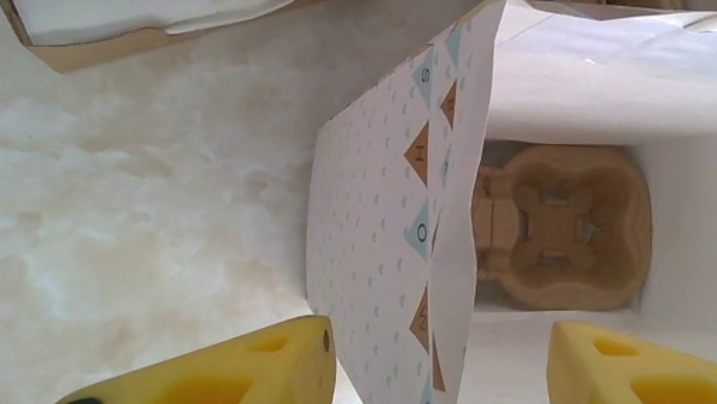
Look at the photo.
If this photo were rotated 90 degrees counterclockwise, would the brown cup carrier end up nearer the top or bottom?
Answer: top
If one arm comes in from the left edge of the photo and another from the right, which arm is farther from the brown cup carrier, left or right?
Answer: left
